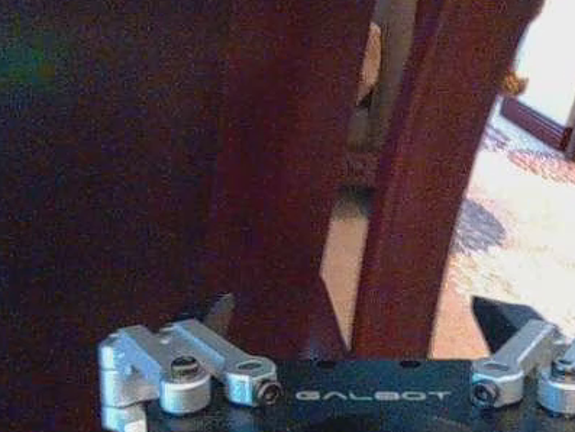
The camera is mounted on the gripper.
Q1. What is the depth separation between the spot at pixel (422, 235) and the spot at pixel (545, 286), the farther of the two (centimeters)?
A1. about 68.4 centimetres

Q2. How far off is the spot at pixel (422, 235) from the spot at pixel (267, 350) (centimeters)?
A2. about 39.8 centimetres

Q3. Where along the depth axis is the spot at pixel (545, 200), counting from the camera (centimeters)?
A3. about 153.9 centimetres

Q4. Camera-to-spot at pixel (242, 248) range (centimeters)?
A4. about 82.7 centimetres

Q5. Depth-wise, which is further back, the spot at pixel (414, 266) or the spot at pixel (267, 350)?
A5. the spot at pixel (267, 350)

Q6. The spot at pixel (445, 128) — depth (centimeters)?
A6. about 41.2 centimetres

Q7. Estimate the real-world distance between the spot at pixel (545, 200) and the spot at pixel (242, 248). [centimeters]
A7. about 106.4 centimetres

